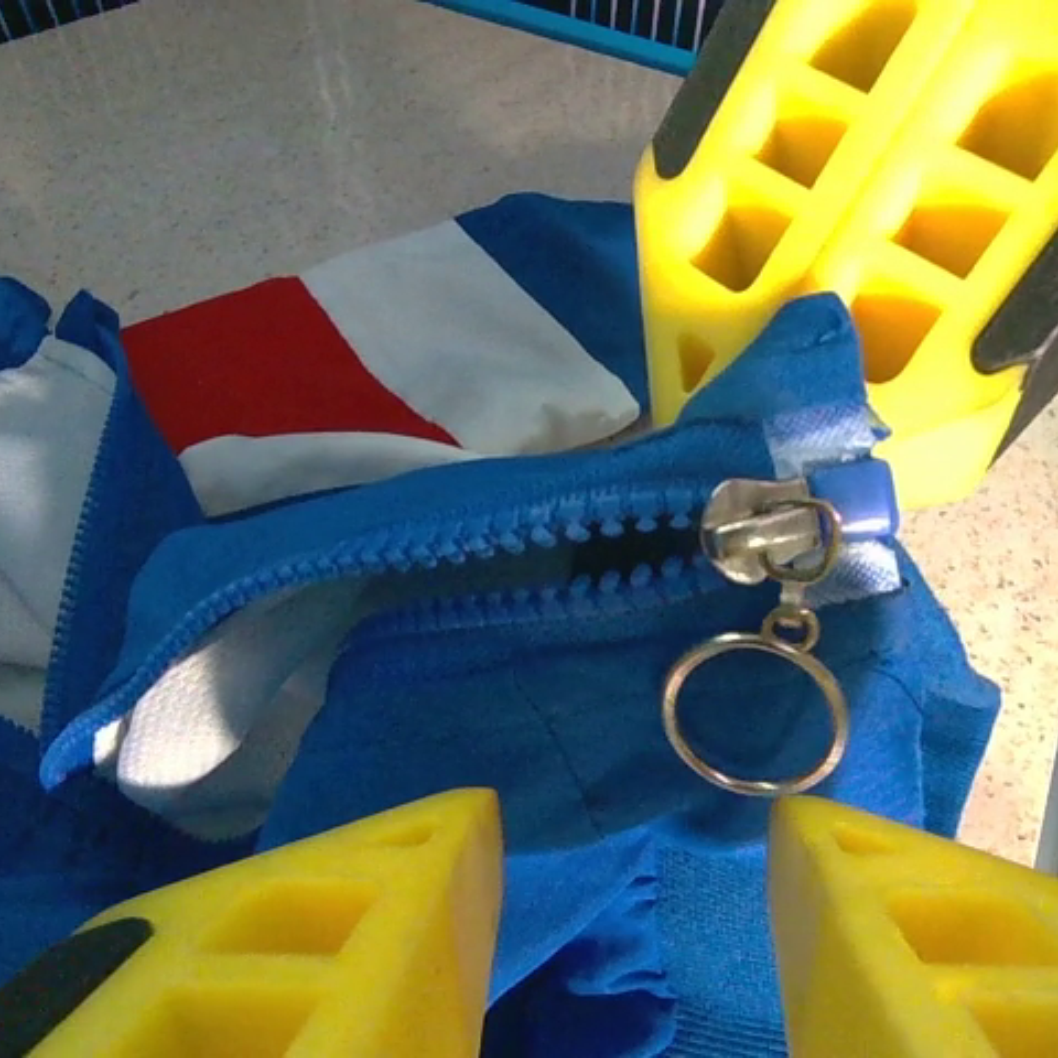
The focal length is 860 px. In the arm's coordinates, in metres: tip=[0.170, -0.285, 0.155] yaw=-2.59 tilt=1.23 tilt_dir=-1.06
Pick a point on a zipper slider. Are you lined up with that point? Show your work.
Zipper slider: at (774, 530)
Going straight down, the gripper lands at: (586, 1039)
Offset right in the image: about 0.012 m
Offset up in the image: about 0.022 m
Image right, in the arm's axes = (cos(yaw), sin(yaw)) = (cos(-2.59), sin(-2.59)) = (-0.852, -0.524)
Image up, in the arm's axes = (-sin(yaw), cos(yaw)) = (0.524, -0.852)
Move = offset right * image right + offset up * image up = 0.012 * (-0.852, -0.524) + 0.022 * (0.524, -0.852) = (0.001, -0.025) m
New position = tip + move = (0.170, -0.285) + (0.001, -0.025) = (0.171, -0.310) m
Length of the move = sqrt(0.001^2 + (-0.025)^2) = 0.025 m
Lined up (within 0.02 m)? 0.025 >= 0.02, so no
